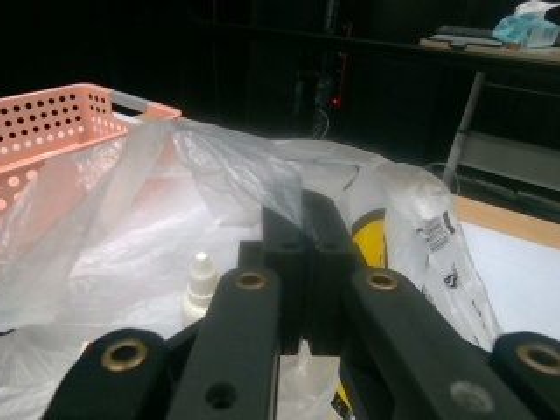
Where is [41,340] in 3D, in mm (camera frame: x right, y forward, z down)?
(-162, 249, 89)

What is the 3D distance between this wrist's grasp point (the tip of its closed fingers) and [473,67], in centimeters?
103.7

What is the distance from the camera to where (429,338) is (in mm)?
58

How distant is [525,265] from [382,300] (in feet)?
1.143

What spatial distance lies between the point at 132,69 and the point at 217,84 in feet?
1.181

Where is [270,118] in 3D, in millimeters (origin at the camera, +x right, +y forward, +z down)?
(-46, 1729, -418)

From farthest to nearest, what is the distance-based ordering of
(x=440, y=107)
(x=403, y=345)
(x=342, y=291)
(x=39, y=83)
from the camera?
(x=440, y=107) > (x=39, y=83) > (x=342, y=291) > (x=403, y=345)

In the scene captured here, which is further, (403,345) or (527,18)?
(527,18)

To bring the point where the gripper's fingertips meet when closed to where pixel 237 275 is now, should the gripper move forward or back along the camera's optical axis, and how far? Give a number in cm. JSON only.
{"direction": "back", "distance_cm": 3.8}

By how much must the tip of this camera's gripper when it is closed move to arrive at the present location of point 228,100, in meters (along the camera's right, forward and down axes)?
(-0.223, 1.479, -0.469)

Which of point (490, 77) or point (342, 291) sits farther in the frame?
point (490, 77)

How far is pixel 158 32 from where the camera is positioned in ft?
4.244

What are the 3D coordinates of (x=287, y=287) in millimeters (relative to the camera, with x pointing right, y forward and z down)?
(2, 84, 17)

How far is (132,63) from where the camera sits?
4.147 ft

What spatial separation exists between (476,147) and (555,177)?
0.943 ft

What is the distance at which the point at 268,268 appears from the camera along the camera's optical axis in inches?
3.28

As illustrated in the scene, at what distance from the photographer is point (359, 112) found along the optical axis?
1.880 metres

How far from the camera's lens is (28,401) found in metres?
0.220

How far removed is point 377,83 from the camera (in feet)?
5.822

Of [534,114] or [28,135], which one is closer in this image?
[28,135]

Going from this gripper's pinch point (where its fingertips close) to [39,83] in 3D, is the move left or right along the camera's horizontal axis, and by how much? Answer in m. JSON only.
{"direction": "left", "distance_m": 0.690}

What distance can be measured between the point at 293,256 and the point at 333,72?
194.0 cm

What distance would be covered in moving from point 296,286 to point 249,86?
1.615 meters

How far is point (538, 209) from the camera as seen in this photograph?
162.7 cm

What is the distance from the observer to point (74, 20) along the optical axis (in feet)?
3.516

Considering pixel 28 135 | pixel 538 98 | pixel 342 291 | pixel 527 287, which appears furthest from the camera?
pixel 538 98

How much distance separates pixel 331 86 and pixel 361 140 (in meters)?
0.308
